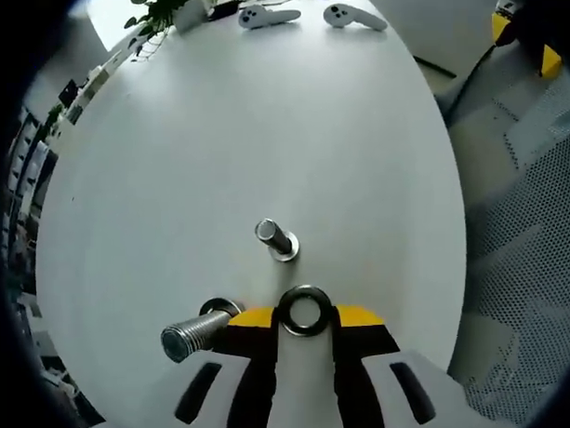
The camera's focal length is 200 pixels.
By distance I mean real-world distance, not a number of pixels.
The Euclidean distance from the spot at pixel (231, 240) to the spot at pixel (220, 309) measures 0.051 metres.
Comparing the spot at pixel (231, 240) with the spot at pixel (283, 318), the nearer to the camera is the spot at pixel (283, 318).
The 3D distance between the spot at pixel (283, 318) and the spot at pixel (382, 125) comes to 0.187 metres.
